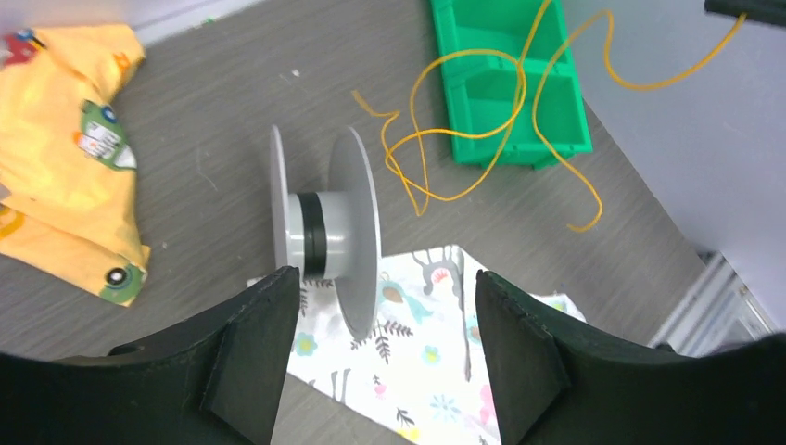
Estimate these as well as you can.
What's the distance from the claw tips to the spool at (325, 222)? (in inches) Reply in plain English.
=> The spool at (325, 222) lies roughly 8 inches from the fingertips.
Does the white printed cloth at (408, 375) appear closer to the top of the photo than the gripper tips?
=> No.
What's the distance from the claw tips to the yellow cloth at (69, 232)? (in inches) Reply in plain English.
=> The yellow cloth at (69, 232) lies roughly 15 inches from the fingertips.
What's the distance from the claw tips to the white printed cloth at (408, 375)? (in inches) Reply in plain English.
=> The white printed cloth at (408, 375) lies roughly 14 inches from the fingertips.
